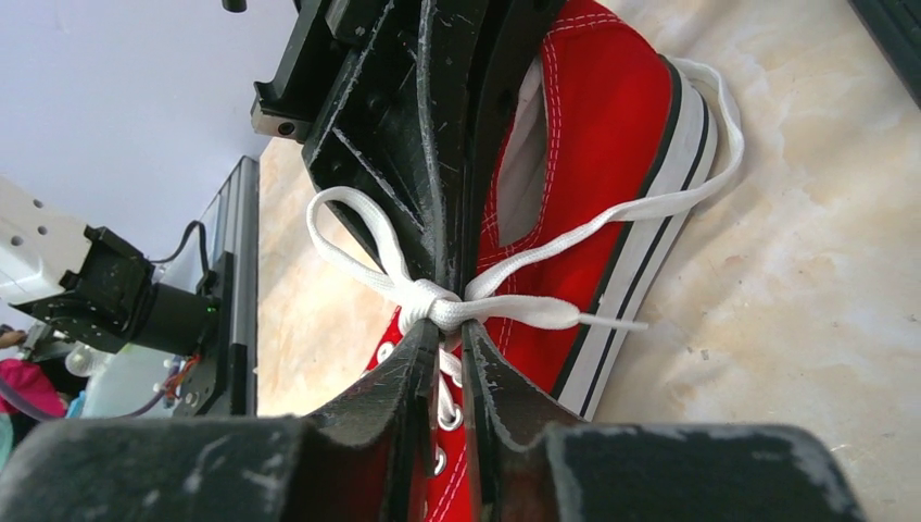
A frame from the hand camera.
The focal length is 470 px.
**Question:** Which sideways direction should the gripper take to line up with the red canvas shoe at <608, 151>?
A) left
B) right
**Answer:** B

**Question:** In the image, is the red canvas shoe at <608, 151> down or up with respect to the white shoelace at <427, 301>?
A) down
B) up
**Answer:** B

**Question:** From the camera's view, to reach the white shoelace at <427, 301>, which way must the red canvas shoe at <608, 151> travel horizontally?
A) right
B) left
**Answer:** B

